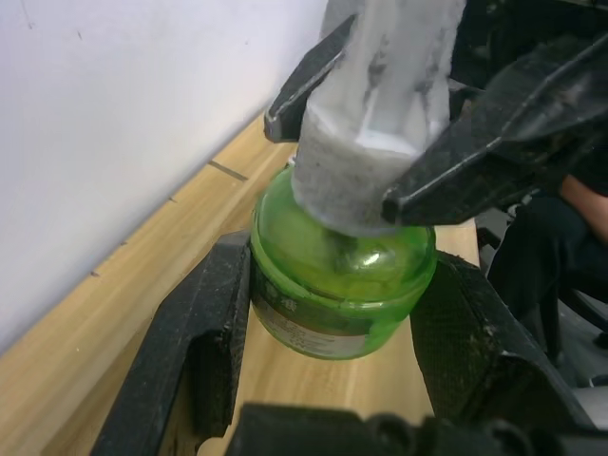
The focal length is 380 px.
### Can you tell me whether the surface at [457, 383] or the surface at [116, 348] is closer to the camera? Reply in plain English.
The surface at [457, 383] is closest.

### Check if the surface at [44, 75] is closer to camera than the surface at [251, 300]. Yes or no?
no

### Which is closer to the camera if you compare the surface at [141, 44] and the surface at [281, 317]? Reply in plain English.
Looks like the surface at [281, 317].

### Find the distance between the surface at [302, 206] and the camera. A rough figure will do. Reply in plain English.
Its depth is about 3 inches.

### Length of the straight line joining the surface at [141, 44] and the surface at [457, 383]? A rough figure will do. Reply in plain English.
About 12 inches, straight-line.

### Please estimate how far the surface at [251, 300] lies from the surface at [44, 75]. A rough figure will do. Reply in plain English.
Roughly 8 inches.

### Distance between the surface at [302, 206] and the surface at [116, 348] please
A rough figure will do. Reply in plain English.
Estimated: 9 inches.

